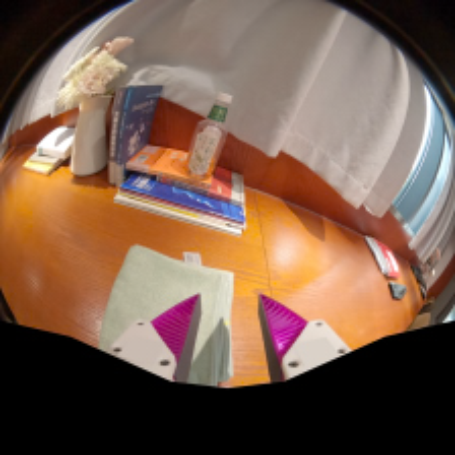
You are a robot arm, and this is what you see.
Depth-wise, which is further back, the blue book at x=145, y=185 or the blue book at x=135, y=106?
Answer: blue book at x=145, y=185
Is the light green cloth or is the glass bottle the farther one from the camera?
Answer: glass bottle
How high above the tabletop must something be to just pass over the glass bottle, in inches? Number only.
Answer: 9.5
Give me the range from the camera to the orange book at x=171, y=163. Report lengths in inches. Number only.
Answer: 16.1
